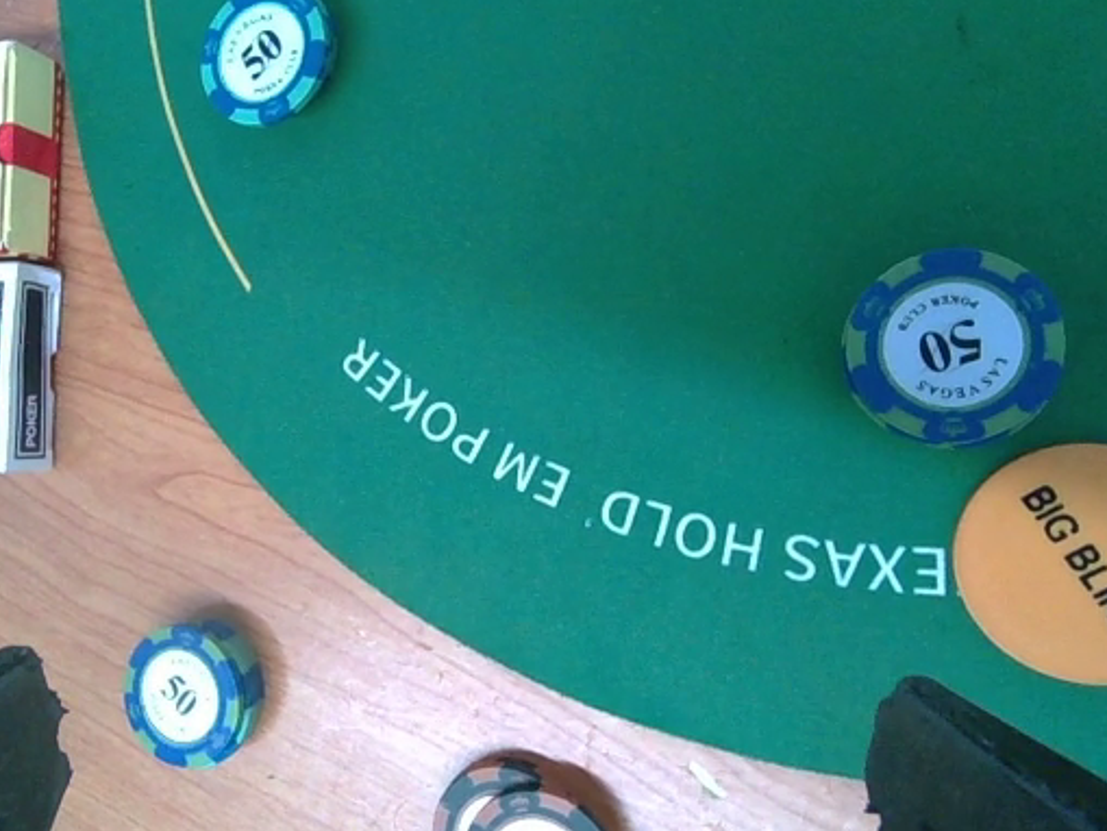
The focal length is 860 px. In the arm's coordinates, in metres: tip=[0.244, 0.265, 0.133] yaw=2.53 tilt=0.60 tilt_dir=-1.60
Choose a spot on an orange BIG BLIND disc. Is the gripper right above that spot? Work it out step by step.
Orange BIG BLIND disc: pixel (1058, 531)
Spot straight below the gripper: (647, 571)
Offset right in the picture ~ 0.085 m
Offset up in the picture ~ 0.013 m
Picture right, in the arm's axes = (cos(yaw), sin(yaw)) = (cos(2.53), sin(2.53)) = (-0.819, 0.574)
Picture up, in the arm's axes = (-sin(yaw), cos(yaw)) = (-0.574, -0.819)
Move = offset right * picture right + offset up * picture up = 0.085 * (-0.819, 0.574) + 0.013 * (-0.574, -0.819) = (-0.077, 0.038) m
New position = tip + move = (0.244, 0.265) + (-0.077, 0.038) = (0.167, 0.303) m
Distance to move = sqrt((-0.077)**2 + 0.038**2) = 0.086 m
Lined up (within 0.02 m)? 0.086 >= 0.02, so no
